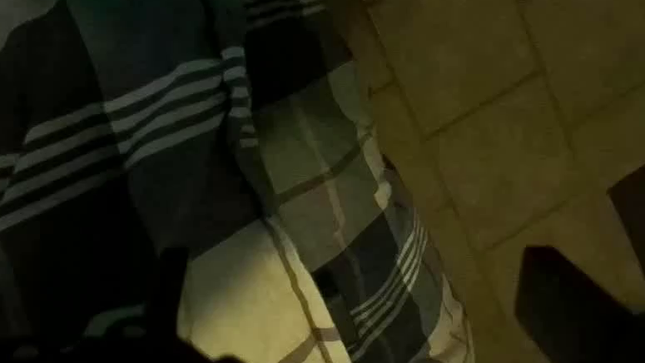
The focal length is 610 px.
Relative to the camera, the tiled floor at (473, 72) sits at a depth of 1483 mm.
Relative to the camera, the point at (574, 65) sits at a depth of 1549 mm.
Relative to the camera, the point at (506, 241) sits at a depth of 1633 mm.
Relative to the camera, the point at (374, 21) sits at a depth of 1384 mm.
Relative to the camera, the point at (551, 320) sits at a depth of 151 mm.
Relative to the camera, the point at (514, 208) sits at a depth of 1611 mm.
